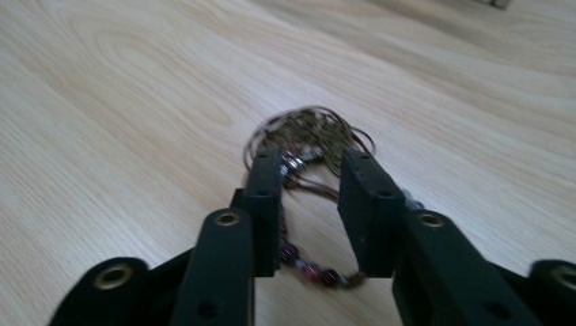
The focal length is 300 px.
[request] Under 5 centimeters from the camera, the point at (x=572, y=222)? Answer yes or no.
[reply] no
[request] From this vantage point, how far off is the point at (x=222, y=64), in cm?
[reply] 18.0
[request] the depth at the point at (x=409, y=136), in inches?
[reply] 6.0
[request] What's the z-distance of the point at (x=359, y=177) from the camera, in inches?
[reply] 3.3
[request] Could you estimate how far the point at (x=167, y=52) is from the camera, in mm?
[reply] 188
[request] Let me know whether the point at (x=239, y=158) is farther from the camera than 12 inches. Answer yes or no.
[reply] no
